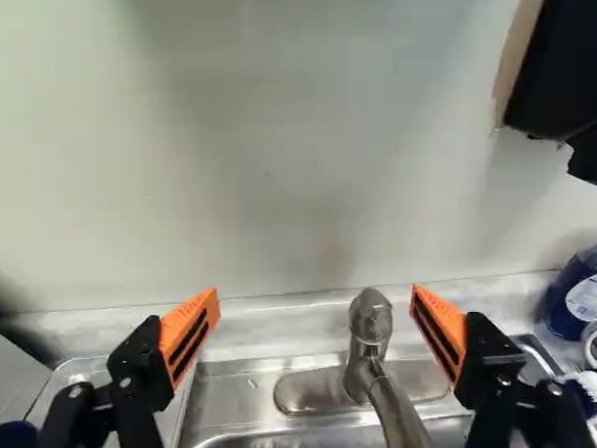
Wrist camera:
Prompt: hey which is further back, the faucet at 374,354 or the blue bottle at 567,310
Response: The blue bottle

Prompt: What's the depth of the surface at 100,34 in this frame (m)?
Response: 0.203 metres

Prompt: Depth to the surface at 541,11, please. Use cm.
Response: 19.1 centimetres

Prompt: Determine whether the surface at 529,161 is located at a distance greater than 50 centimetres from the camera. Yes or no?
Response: No

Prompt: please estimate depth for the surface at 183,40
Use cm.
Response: 20.6 centimetres

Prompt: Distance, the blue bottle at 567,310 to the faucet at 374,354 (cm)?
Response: 32.7 centimetres

